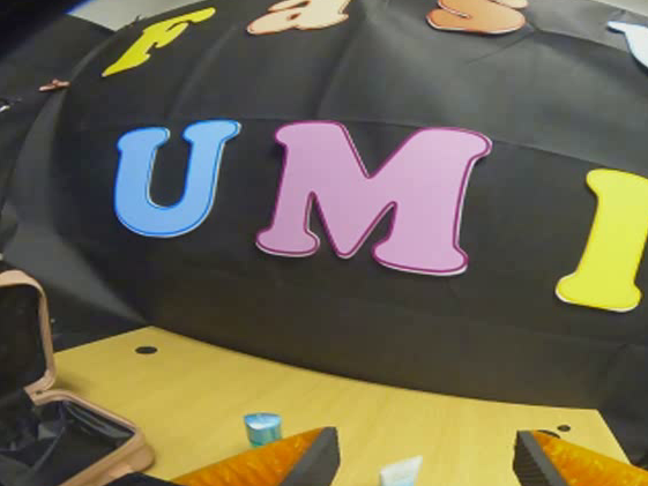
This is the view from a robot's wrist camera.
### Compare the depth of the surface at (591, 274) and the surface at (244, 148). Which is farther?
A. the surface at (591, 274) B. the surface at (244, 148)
B.

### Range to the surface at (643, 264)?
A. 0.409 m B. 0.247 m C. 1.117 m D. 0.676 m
A.

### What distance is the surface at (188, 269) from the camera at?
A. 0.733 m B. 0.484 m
A.

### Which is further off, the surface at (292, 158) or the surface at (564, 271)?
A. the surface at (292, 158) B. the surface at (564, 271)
A.

